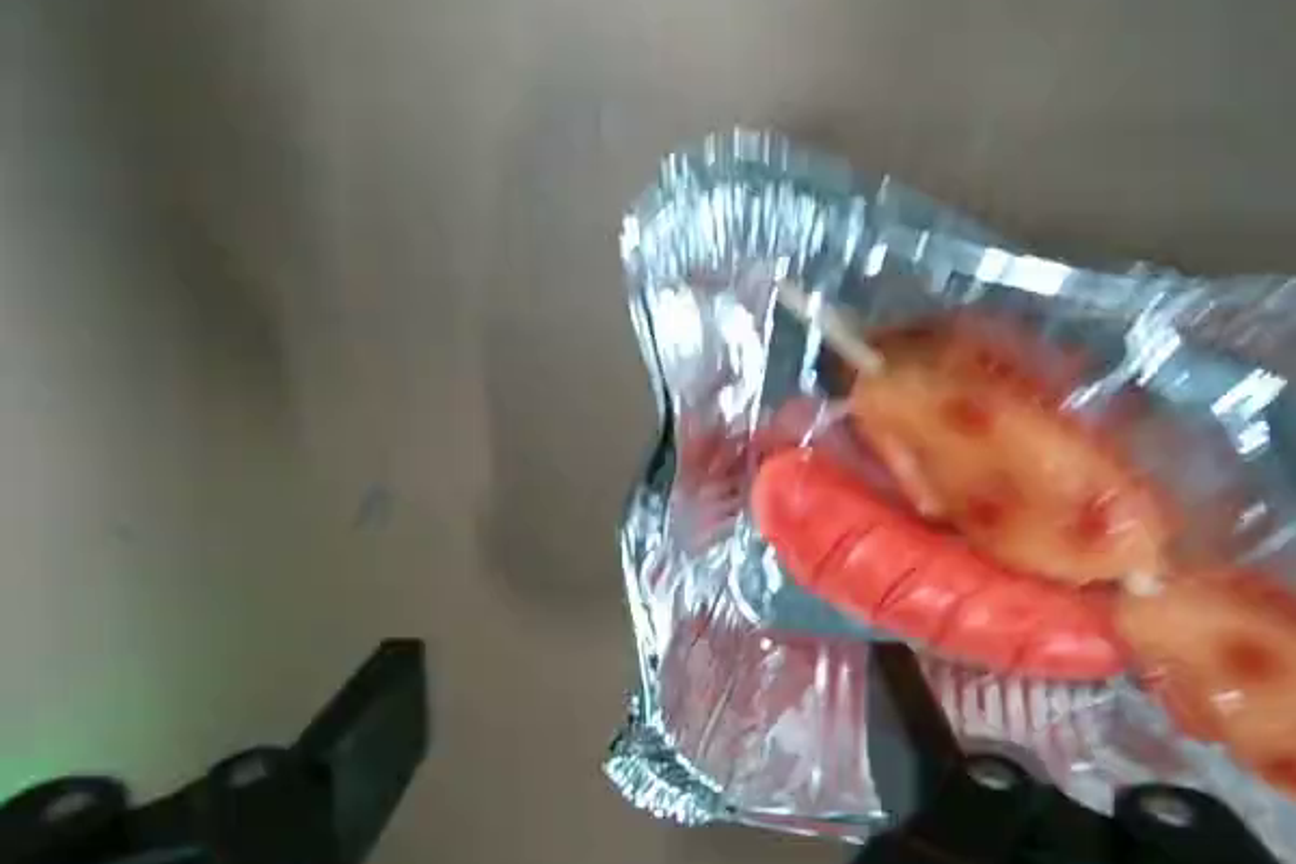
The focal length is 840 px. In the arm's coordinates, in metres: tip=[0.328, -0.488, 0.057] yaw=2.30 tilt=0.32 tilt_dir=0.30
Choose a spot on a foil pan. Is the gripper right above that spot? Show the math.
Foil pan: at (733, 748)
Where the gripper would land: (662, 619)
Gap right in the picture ≈ 0.013 m
Gap up in the picture ≈ -0.035 m
Picture right, in the arm's axes = (cos(yaw), sin(yaw)) = (cos(2.30), sin(2.30)) = (-0.666, 0.746)
Picture up, in the arm's axes = (-sin(yaw), cos(yaw)) = (-0.746, -0.666)
Move = gap right · picture right + gap up · picture up = 0.013 · (-0.666, 0.746) + (-0.035) · (-0.746, -0.666) = (0.017, 0.033) m
New position = tip + move = (0.328, -0.488) + (0.017, 0.033) = (0.345, -0.455) m
Length of the move = √(0.017² + 0.033²) = 0.037 m
Lined up (within 0.02 m)? 0.037 ≥ 0.02, so no
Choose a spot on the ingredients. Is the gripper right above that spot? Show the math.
Ingredients: at (951, 584)
Where the gripper would land: (662, 619)
Gap right in the picture ≈ 0.057 m
Gap up in the picture ≈ 0.003 m
Picture right, in the arm's axes = (cos(yaw), sin(yaw)) = (cos(2.30), sin(2.30)) = (-0.666, 0.746)
Picture up, in the arm's axes = (-sin(yaw), cos(yaw)) = (-0.746, -0.666)
Move = gap right · picture right + gap up · picture up = 0.057 · (-0.666, 0.746) + 0.003 · (-0.746, -0.666) = (-0.040, 0.041) m
New position = tip + move = (0.328, -0.488) + (-0.040, 0.041) = (0.288, -0.447) m
Length of the move = √((-0.040)² + 0.041²) = 0.057 m
Lined up (within 0.02 m)? 0.057 ≥ 0.02, so no
